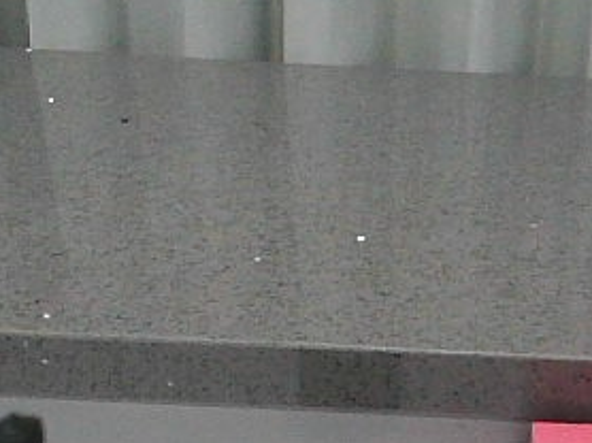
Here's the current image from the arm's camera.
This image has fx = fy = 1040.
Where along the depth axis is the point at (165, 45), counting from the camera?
116.2 centimeters.
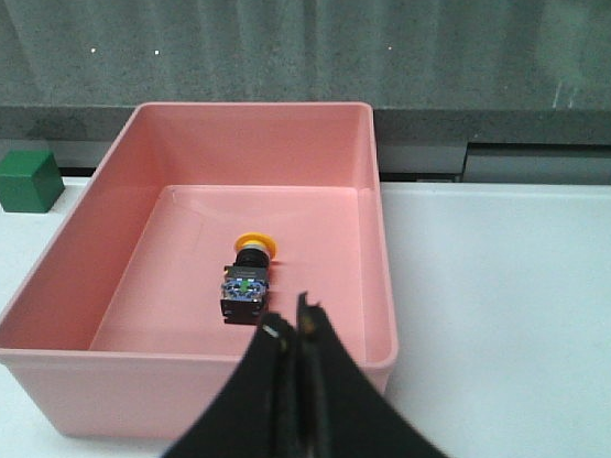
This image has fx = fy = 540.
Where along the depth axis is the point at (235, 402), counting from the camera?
8.0 centimeters.
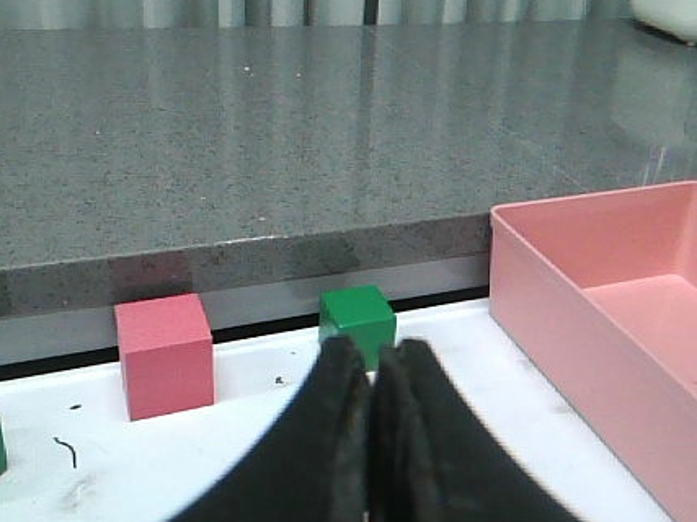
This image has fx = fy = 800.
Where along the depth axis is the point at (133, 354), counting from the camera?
55.1 centimeters.
